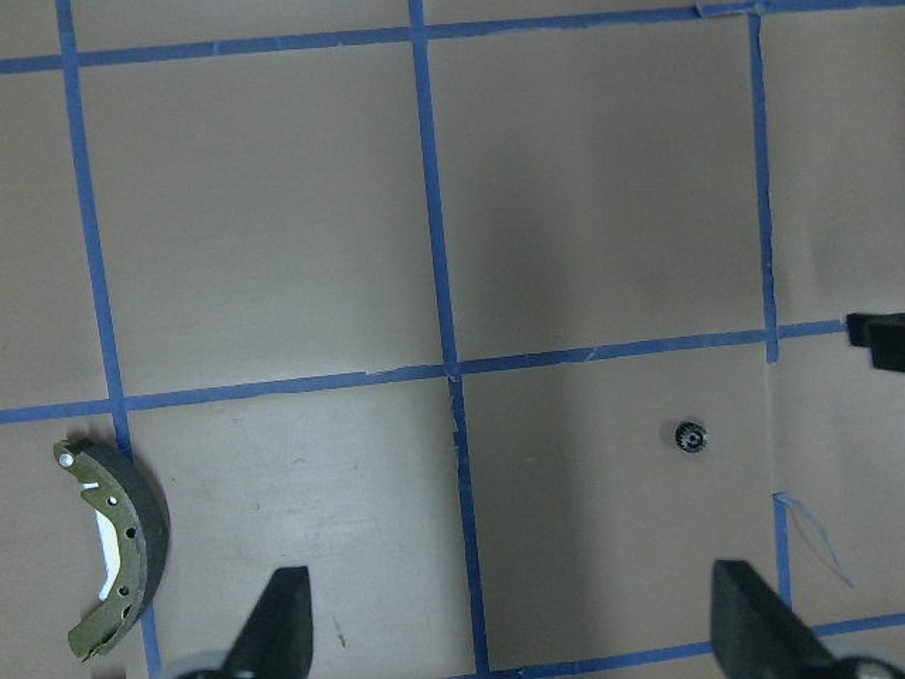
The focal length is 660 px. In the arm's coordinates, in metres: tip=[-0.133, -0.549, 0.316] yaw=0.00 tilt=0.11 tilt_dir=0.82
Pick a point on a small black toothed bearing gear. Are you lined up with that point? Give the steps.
Small black toothed bearing gear: at (693, 437)
Where the gripper would land: (443, 407)
Gap right in the image ≈ 0.187 m
Gap up in the image ≈ -0.027 m
Image right, in the arm's axes = (cos(yaw), sin(yaw)) = (cos(0.00), sin(0.00)) = (1.000, 0.000)
Image up, in the arm's axes = (-sin(yaw), cos(yaw)) = (0.000, 1.000)
Move = gap right * image right + gap up * image up = 0.187 * (1.000, 0.000) + (-0.027) * (0.000, 1.000) = (0.187, -0.027) m
New position = tip + move = (-0.133, -0.549) + (0.187, -0.027) = (0.054, -0.576) m
Length of the move = sqrt(0.187^2 + (-0.027)^2) = 0.189 m
Lined up (within 0.02 m)? 0.189 >= 0.02, so no
